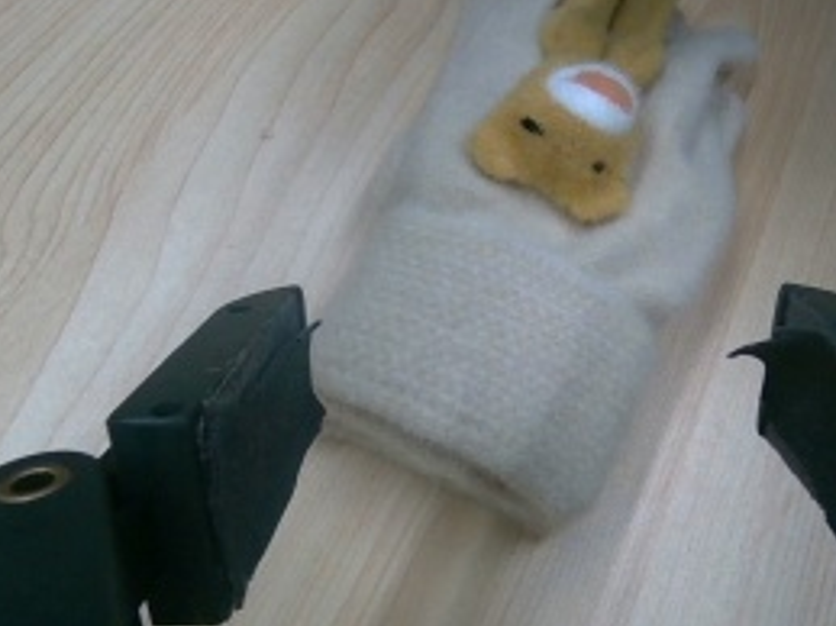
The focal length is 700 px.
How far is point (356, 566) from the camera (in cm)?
16.2
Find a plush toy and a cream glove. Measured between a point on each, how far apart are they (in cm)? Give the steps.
Plush toy: at (553, 143), depth ≈ 16.0 cm
Cream glove: at (501, 304), depth ≈ 15.0 cm
Gap in the image plane ≈ 3.9 cm
Depth gap = 16.0 − 15.0 = 1.0 cm
Straight-line distance = √(gap in the image plane² + depth gap²) = √(3.9² + 1.0²) = 4.0 cm
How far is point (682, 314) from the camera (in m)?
0.204
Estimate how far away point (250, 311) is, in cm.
9.6
